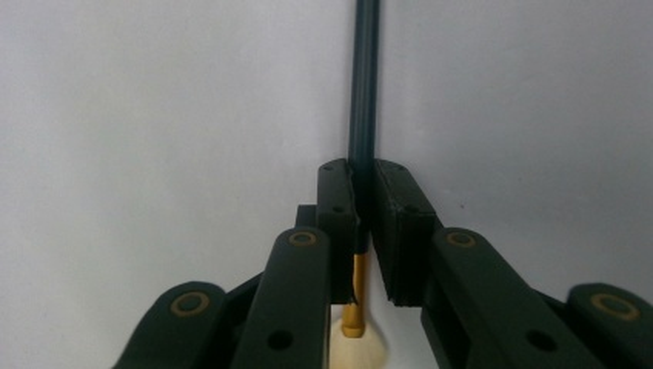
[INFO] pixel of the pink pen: Not in the image
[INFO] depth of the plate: Not found
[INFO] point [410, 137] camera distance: 0.10 meters
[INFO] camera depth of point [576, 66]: 0.09 meters
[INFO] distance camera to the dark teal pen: 0.10 meters
